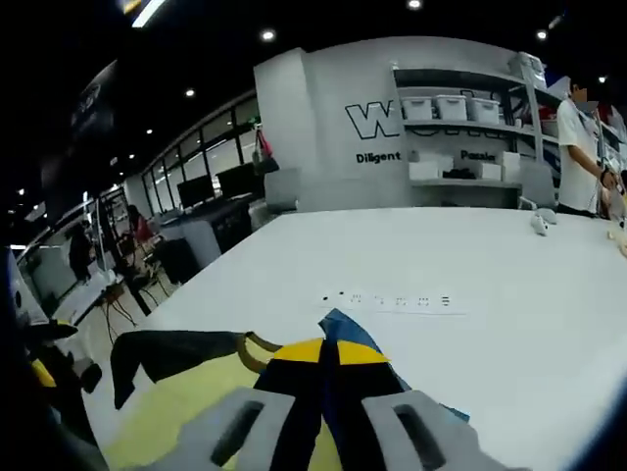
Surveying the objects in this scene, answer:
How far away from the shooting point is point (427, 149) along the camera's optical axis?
203.3 cm

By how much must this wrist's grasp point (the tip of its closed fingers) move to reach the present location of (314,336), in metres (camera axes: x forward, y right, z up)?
(0.187, -0.026, -0.092)

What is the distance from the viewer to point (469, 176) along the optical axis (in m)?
1.536

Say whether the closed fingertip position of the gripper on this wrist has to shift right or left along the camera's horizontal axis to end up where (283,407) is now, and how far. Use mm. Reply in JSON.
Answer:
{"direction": "left", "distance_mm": 24}

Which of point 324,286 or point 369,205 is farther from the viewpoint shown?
point 369,205

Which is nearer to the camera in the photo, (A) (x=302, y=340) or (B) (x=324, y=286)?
(A) (x=302, y=340)

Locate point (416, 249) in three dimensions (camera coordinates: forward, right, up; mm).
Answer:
(505, 242, -11)

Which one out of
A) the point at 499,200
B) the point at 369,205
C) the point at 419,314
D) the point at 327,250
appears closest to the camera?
the point at 419,314

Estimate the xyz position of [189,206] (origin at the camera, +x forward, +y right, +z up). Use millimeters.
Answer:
(2336, -1821, 525)

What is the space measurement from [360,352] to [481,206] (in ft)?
8.755

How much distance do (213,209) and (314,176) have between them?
124.1 centimetres

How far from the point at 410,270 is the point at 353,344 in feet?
1.218

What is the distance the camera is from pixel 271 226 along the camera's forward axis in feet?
3.057

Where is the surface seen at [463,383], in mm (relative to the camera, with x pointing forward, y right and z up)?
(173, 177, -175)

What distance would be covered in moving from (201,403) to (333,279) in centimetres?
36.6

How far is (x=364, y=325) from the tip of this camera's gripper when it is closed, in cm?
21.1

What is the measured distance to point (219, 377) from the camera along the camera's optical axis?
0.244 metres

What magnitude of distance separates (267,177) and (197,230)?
1005mm

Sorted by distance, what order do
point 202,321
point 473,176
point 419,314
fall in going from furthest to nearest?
1. point 473,176
2. point 202,321
3. point 419,314

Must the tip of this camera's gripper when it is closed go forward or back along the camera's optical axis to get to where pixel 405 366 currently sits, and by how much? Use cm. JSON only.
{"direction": "forward", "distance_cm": 10.2}

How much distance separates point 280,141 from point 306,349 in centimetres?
263.0

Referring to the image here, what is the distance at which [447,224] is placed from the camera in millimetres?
615

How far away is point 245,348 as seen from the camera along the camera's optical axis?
0.296m

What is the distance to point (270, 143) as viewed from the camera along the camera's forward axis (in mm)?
2342

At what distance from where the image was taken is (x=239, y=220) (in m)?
2.228

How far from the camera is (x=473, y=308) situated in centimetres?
28.0

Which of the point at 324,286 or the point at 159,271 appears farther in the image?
the point at 159,271
